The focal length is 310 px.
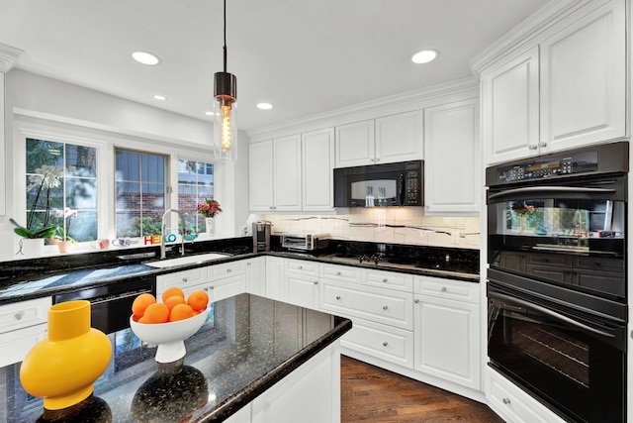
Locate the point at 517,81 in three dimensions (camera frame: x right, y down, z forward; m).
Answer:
(1.16, -0.75, 1.77)

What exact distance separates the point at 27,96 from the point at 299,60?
1996mm

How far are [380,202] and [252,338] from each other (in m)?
1.92

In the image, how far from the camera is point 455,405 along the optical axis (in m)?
2.19

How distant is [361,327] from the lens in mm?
2729

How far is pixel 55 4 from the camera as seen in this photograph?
4.92 feet

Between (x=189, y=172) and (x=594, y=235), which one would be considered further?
(x=189, y=172)

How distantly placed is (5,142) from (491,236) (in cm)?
323

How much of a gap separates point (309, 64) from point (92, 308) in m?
2.26

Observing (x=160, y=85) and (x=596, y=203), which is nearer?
(x=596, y=203)

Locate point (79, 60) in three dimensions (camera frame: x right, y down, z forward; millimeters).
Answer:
(-1574, -999, 2037)

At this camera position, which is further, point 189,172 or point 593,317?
point 189,172

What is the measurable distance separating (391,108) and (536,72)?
128cm

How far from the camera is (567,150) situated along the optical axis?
4.96 ft

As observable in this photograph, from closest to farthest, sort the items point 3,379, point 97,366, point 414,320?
point 97,366
point 3,379
point 414,320

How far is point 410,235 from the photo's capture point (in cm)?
302

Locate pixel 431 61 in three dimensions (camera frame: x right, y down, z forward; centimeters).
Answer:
(80, -103, 212)

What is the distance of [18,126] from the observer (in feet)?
8.00

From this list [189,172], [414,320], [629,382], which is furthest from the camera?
[189,172]

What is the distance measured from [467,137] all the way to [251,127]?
2.44 m

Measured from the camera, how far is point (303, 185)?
3.46 meters

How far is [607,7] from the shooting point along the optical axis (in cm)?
133

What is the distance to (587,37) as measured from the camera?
1.40 m
